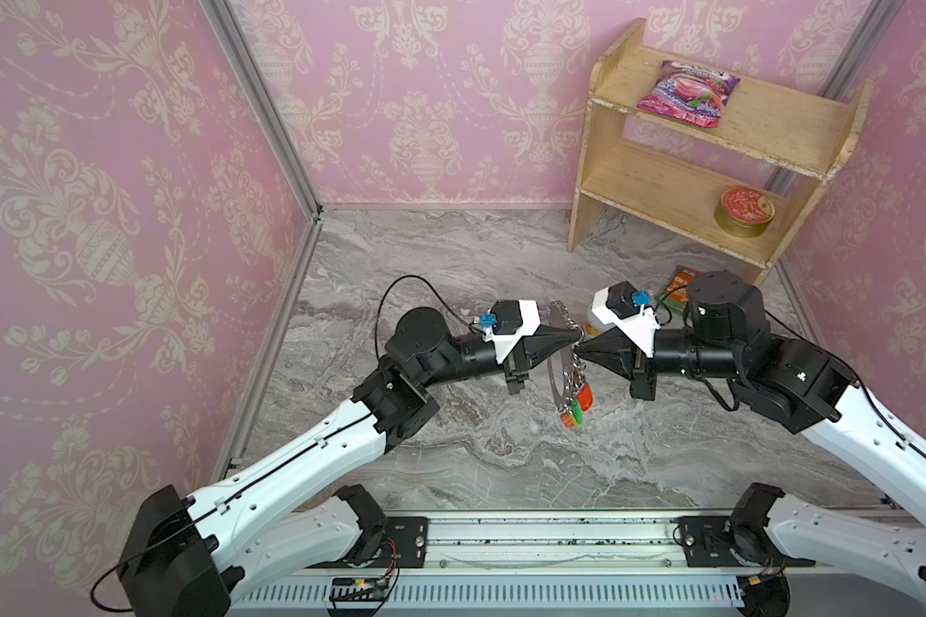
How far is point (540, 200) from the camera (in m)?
1.265
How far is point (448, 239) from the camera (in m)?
1.168
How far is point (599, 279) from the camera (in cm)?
109.2
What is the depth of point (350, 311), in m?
1.035
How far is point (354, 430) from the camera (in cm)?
51.0
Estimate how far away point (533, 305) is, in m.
0.520
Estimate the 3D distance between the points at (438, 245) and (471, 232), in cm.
8.9
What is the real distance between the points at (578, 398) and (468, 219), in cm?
70.0
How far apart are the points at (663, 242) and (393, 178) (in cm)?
69.6
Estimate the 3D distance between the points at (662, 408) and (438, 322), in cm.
56.2
